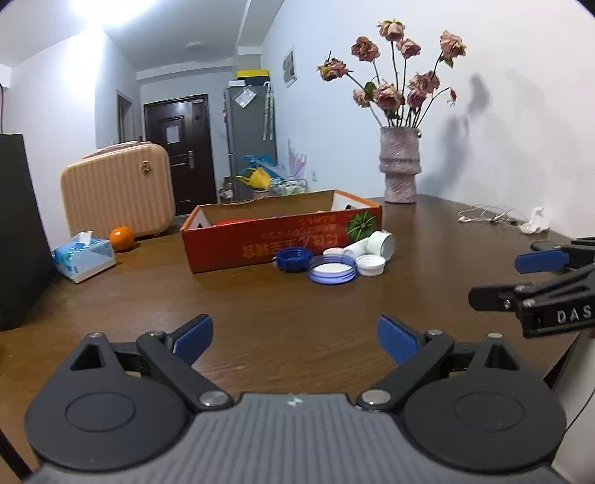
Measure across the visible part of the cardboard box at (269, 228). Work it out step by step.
True size ≈ 32.2 cm
Edges: (183, 241), (381, 212)
Apparent size = √((381 − 183)² + (241 − 212)²) = 200 px
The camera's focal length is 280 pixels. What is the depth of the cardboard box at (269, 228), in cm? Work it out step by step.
Depth = focal length × true size / apparent size = 280 × 32.2 / 200 = 45.1 cm
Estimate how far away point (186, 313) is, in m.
0.308
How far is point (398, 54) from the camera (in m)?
0.909
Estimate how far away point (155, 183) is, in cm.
60.5
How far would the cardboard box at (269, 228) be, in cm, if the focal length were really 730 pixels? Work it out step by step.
Depth = focal length × true size / apparent size = 730 × 32.2 / 200 = 117.5 cm
